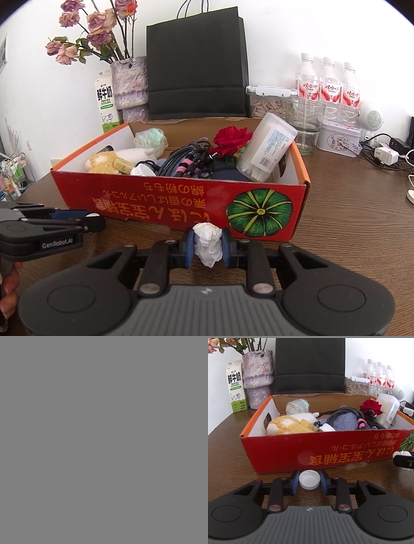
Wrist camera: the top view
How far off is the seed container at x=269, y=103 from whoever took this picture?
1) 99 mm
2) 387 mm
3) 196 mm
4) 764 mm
2)
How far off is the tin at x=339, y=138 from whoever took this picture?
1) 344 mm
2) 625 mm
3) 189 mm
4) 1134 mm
1)
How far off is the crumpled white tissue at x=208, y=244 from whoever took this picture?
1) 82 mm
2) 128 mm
2)
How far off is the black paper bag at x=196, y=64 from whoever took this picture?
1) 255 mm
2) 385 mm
2)
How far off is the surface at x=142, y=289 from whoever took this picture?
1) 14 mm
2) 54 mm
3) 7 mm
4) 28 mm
2)
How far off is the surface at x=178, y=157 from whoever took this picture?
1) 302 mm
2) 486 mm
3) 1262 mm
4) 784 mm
1)
